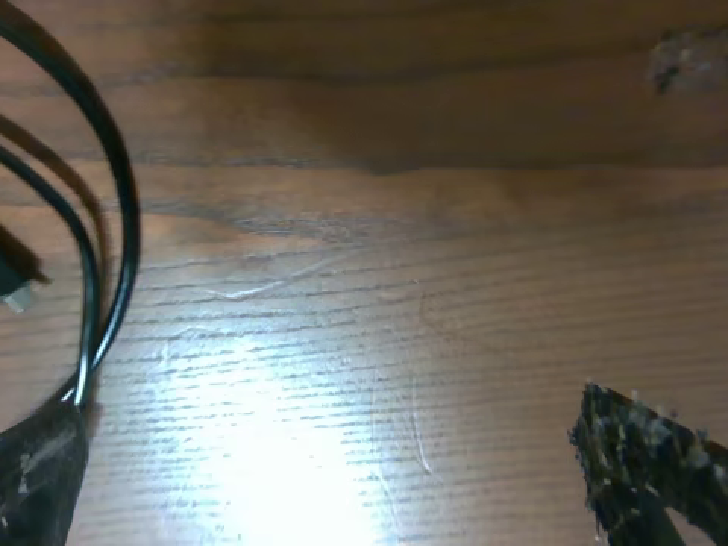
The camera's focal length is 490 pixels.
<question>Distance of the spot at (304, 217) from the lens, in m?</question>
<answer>Around 0.149 m.</answer>
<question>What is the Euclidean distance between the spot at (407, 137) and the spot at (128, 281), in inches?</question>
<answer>Around 3.8 in.</answer>
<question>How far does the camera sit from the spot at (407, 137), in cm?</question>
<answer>Around 14.7 cm.</answer>
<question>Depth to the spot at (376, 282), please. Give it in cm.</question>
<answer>Around 15.6 cm.</answer>
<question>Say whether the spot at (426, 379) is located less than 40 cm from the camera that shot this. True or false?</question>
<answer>True.</answer>
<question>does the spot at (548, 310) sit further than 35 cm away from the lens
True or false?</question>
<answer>False.</answer>
